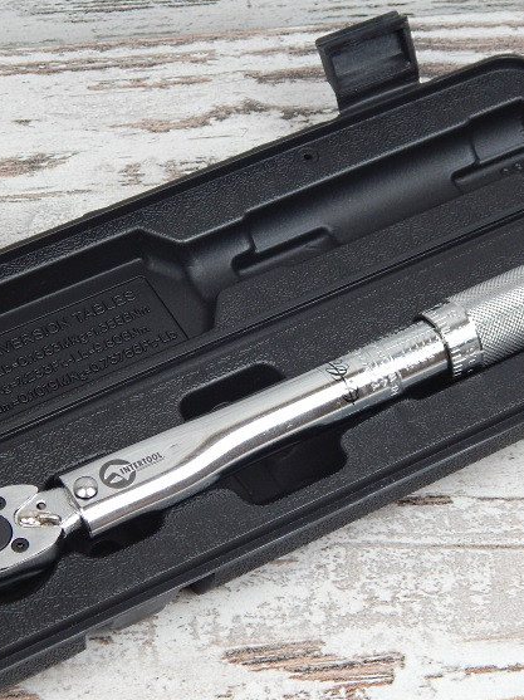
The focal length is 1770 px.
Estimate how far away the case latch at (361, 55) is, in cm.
66.6
